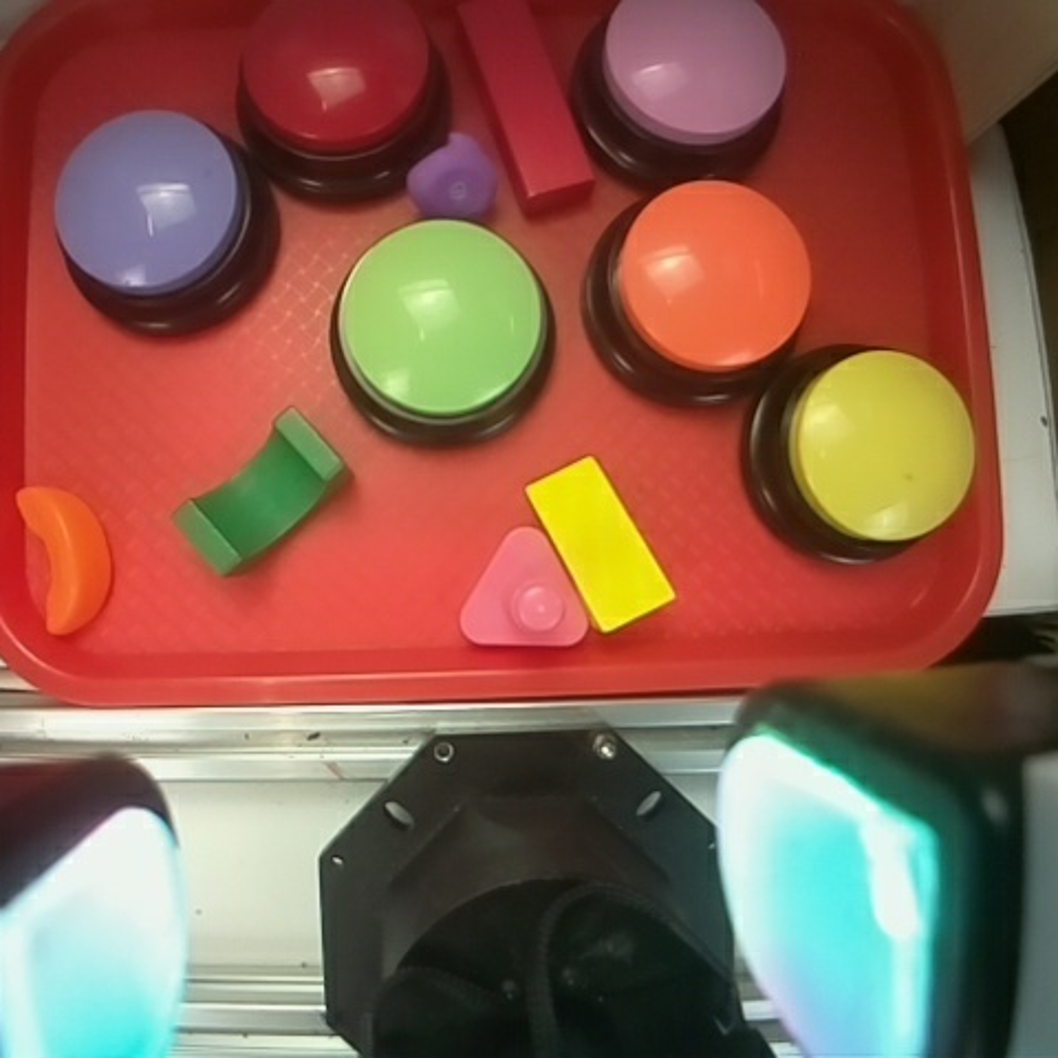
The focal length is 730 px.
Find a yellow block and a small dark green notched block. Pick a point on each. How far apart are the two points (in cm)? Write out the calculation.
Yellow block: at (611, 563), depth ≈ 28.4 cm
Small dark green notched block: at (234, 523), depth ≈ 28.6 cm
Gap across the image ≈ 14.9 cm
Depth gap = 28.6 − 28.4 = 0.2 cm
Straight-line distance = √(gap across the image² + depth gap²) = √(14.9² + 0.2²) = 14.9 cm
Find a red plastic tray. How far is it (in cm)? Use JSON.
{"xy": [91, 408], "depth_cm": 30.3}
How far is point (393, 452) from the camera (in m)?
0.30
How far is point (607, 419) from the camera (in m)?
0.31
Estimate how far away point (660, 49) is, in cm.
28.5
